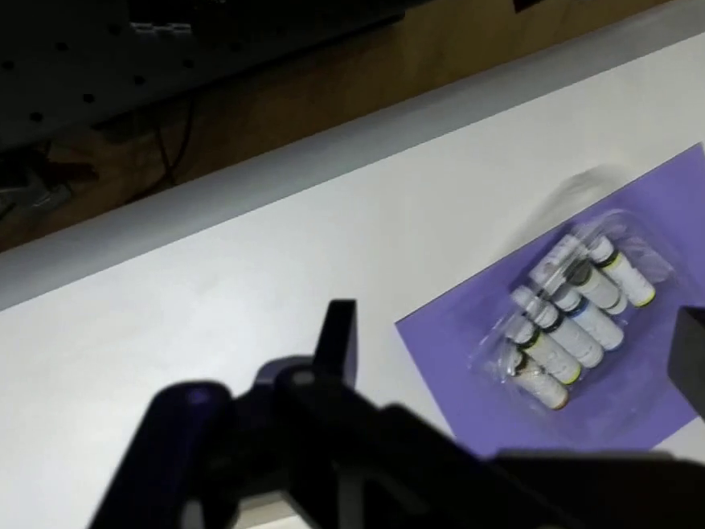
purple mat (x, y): <453, 312>
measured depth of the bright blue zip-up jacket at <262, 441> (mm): Not in this picture.
